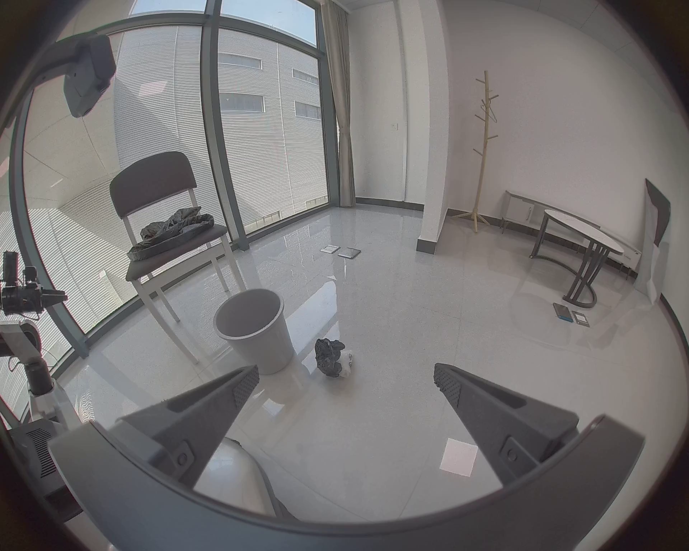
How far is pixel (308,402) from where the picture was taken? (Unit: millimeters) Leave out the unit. 499
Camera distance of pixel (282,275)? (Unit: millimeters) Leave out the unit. 1108
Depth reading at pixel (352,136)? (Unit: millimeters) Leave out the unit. 2145
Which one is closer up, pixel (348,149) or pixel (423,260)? pixel (423,260)
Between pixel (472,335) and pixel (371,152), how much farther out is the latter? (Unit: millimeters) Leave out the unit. 1500
